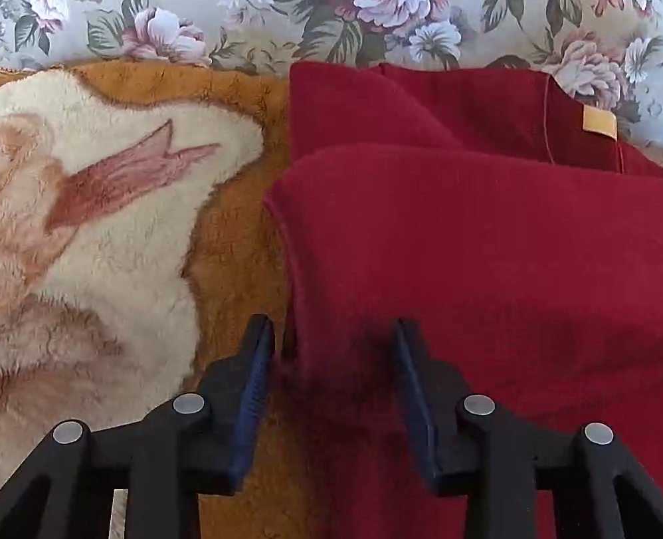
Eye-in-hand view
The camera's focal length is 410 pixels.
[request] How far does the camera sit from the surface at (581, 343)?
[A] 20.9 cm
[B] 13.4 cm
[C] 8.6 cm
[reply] [B]
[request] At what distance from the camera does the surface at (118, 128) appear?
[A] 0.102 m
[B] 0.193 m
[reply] [B]
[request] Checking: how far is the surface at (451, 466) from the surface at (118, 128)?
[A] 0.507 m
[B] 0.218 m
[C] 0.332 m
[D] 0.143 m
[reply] [B]
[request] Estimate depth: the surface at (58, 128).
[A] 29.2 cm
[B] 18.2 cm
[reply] [B]
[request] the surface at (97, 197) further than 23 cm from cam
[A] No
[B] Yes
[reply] [A]
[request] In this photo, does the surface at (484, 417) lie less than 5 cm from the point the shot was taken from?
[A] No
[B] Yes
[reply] [A]
